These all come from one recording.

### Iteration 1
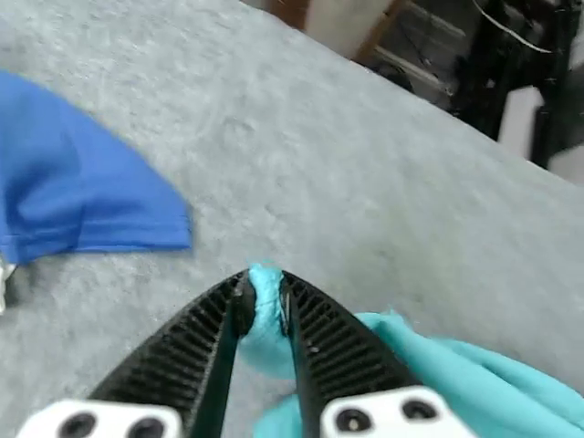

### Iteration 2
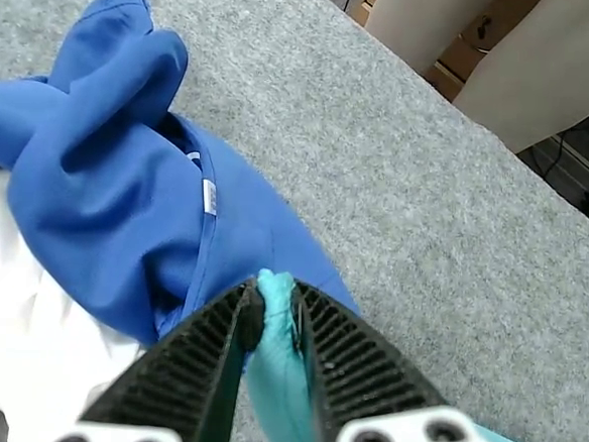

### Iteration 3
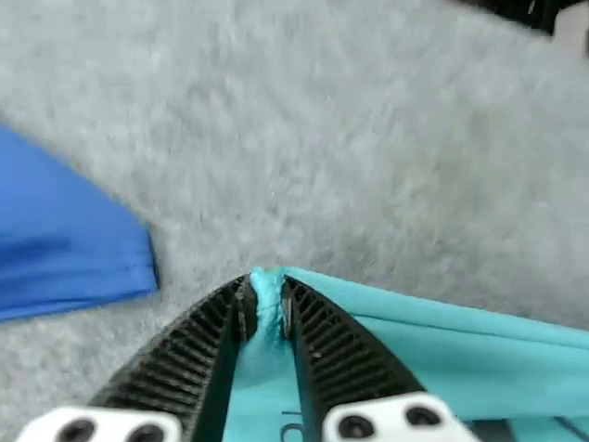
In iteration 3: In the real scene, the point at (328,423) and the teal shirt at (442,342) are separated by 74 millimetres, point to point.
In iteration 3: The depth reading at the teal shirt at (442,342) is 135 millimetres.

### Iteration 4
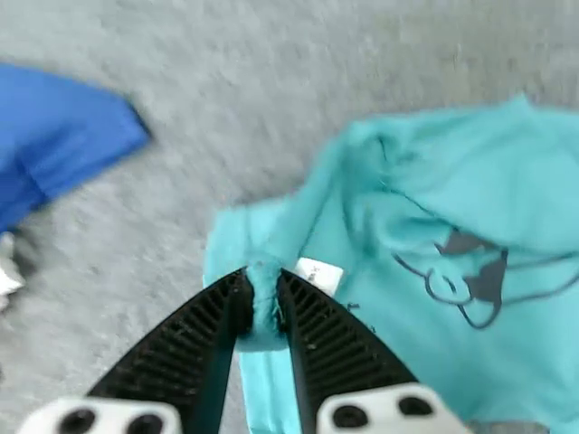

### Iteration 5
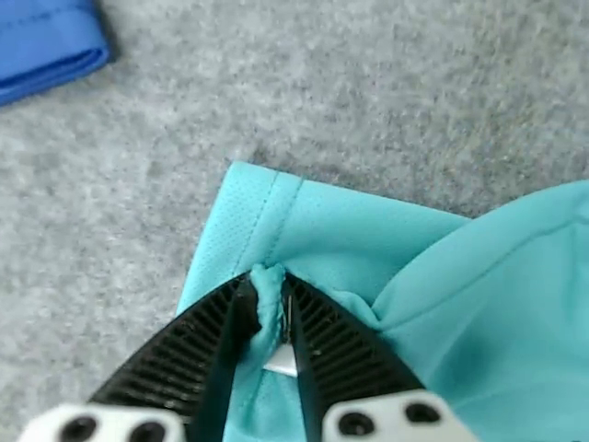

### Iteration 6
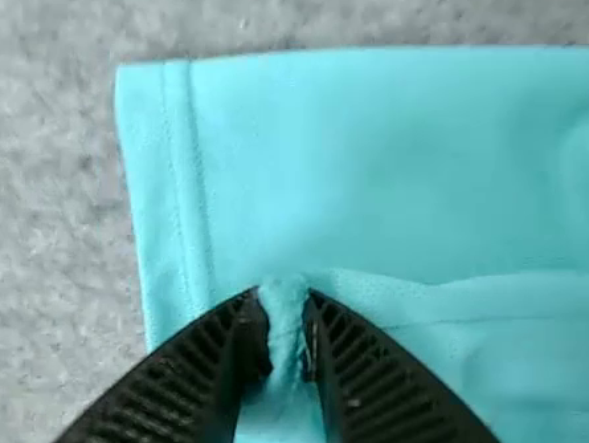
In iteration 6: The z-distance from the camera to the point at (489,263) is 159 millimetres.
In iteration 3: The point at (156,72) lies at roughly 201 millimetres from the camera.
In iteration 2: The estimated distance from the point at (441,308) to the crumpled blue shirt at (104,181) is 188 millimetres.
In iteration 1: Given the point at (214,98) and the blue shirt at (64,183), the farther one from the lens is the point at (214,98).
